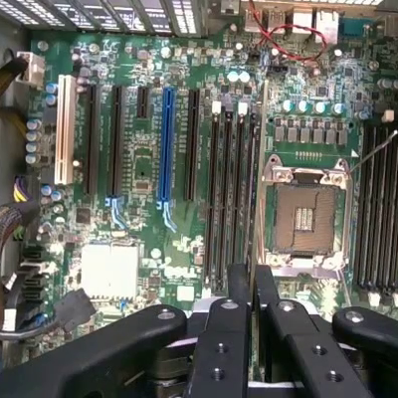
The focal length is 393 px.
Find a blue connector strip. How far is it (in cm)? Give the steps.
Position in the image: (166, 143)
Edges: (164, 202), (170, 87)
Span in the image = sqrt((170 - 164)^2 + (202 - 87)^2) = 115 px
Real span: about 9.1 cm
Depth = focal length * real span / span in the image = 393 * 9.1 / 115 = 31.1 cm
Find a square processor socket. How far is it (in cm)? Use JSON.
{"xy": [305, 219], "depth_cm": 32.2}
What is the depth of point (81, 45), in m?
0.315
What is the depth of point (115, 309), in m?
0.320
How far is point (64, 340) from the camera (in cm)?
31.5
